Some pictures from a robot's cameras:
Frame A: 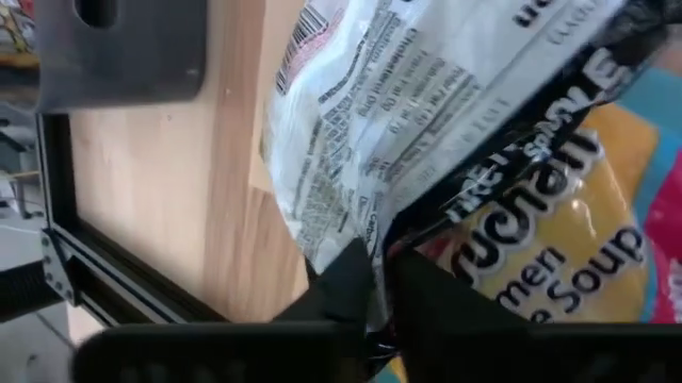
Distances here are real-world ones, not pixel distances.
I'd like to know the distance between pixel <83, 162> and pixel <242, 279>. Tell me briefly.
The distance is about 20.9 centimeters.
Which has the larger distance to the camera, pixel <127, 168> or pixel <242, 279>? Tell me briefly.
Pixel <127, 168>.
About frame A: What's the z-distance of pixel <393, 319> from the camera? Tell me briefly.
Estimated at 9.3 centimeters.
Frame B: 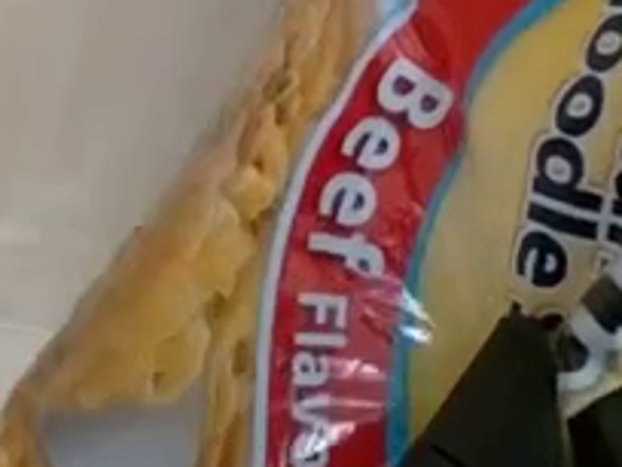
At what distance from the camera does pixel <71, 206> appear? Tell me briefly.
Roughly 22.8 centimeters.
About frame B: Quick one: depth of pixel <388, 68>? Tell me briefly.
It's about 11.7 centimeters away.
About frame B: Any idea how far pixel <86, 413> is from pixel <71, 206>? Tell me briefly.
~11.0 centimeters
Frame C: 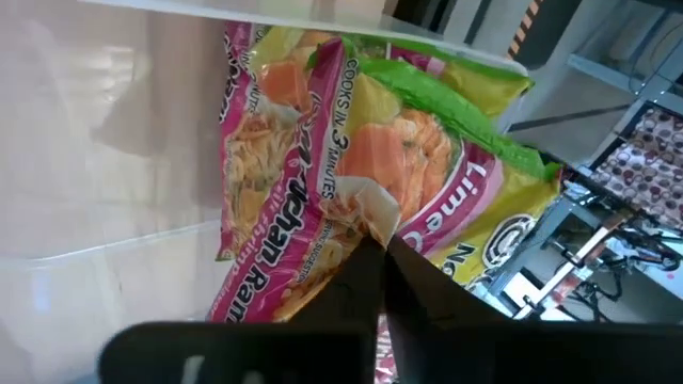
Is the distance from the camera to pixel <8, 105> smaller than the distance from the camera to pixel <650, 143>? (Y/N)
Y
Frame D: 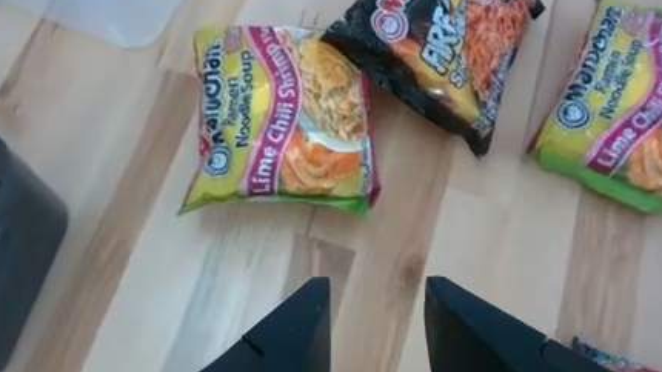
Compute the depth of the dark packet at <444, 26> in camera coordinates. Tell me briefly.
It's about 30.5 centimeters away.
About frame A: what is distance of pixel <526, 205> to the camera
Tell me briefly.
Approximately 9.0 centimeters.
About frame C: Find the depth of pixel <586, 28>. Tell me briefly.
Around 198.2 centimeters.
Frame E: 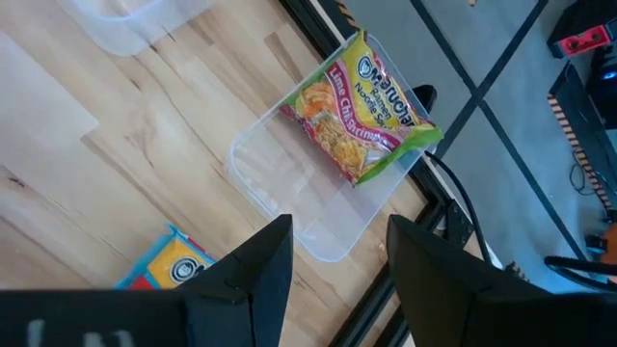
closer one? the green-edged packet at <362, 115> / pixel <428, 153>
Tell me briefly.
Pretty sure it's the green-edged packet at <362, 115>.
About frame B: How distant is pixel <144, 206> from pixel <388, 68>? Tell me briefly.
Looks like 12.9 centimeters.
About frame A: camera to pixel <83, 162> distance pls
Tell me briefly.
The depth is 31.0 centimeters.
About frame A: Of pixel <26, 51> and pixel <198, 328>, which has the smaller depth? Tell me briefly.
It looks like pixel <198, 328> is nearer.
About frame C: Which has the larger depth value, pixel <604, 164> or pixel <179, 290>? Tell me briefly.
Probably pixel <604, 164>.
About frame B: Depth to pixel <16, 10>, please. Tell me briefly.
Somewhere near 21.1 centimeters.
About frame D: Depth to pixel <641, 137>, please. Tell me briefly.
The depth is 30.9 centimeters.
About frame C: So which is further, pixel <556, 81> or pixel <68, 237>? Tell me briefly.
pixel <556, 81>
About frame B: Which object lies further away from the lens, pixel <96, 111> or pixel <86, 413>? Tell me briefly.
Pixel <96, 111> is further away.
